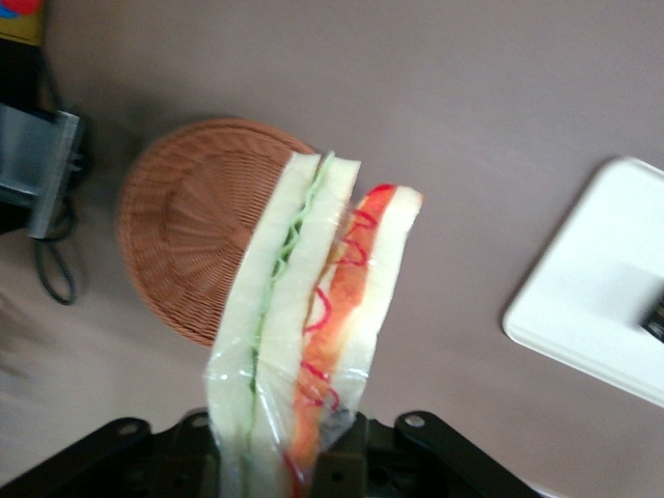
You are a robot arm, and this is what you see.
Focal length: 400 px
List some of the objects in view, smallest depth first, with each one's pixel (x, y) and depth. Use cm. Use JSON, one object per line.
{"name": "gray metal device", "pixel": [36, 153], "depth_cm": 46.0}
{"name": "brown wicker basket", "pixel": [191, 205], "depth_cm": 51.2}
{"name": "white tray", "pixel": [582, 306], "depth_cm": 53.2}

